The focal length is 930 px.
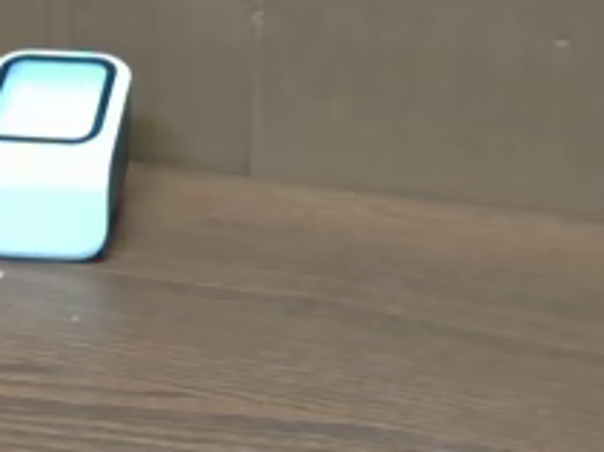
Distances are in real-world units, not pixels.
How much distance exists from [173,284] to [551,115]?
0.27m

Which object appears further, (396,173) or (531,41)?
(396,173)

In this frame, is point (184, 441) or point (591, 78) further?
point (591, 78)

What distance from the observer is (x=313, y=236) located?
0.58 m

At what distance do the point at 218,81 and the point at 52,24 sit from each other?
127mm

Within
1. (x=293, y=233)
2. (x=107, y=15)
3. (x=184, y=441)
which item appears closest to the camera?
(x=184, y=441)

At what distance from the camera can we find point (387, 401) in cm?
42.9

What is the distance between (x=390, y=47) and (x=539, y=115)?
105 millimetres

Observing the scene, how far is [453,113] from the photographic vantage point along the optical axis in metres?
0.61

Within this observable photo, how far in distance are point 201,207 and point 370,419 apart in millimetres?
238

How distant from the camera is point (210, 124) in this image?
65.5 cm

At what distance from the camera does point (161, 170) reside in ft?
2.17

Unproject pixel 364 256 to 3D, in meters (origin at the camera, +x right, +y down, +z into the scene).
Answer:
(0.037, 0.018, 0.560)

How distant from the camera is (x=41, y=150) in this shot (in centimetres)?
51.6

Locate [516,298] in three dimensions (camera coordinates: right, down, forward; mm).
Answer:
(119, 41, 524)

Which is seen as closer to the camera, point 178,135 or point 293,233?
point 293,233

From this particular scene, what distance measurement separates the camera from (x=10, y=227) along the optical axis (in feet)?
1.70

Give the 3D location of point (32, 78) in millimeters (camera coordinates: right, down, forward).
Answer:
(-165, -90, 561)

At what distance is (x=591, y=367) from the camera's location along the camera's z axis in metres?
0.47

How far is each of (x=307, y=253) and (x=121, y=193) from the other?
0.14 metres

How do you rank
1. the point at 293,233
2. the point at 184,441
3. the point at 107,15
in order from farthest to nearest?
the point at 107,15
the point at 293,233
the point at 184,441

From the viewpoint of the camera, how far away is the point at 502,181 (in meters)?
0.63

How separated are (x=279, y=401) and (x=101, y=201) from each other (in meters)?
0.17
